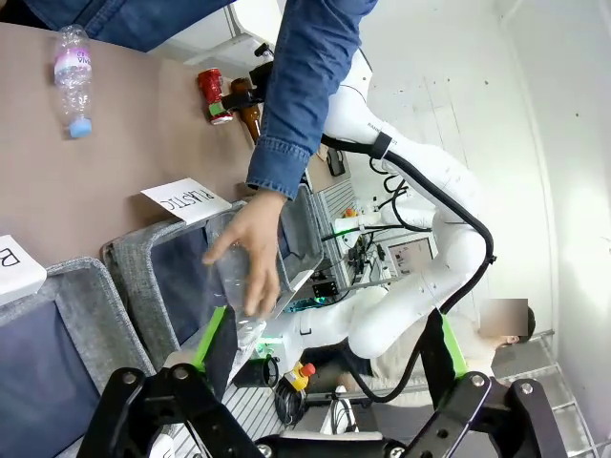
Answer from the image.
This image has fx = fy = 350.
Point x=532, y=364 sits 3.02 m from the camera.
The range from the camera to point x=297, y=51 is 0.47 m.
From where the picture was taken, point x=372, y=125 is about 0.57 m away.
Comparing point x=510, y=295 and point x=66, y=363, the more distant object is point x=510, y=295.
